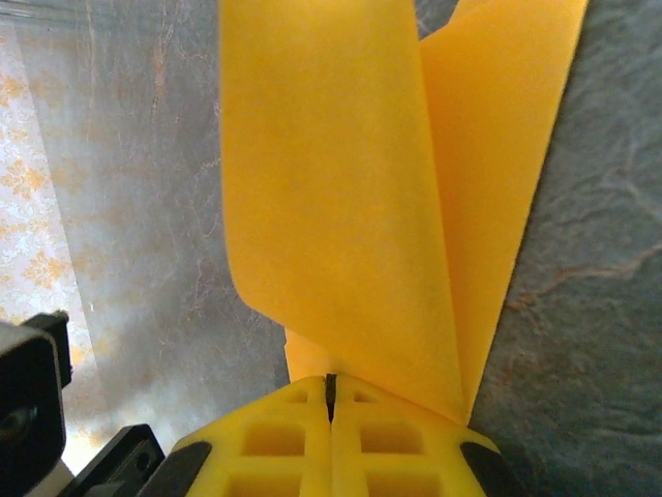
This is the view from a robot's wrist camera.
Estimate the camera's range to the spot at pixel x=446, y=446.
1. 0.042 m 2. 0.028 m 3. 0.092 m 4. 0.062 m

4

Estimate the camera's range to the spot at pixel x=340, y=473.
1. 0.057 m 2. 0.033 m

1

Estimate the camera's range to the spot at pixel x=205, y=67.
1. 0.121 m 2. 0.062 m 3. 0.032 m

1

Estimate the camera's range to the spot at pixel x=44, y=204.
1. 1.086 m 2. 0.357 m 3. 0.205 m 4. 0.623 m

4

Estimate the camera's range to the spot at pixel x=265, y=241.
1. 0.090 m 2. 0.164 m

1

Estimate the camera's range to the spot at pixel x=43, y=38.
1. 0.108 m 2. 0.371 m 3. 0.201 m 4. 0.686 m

2

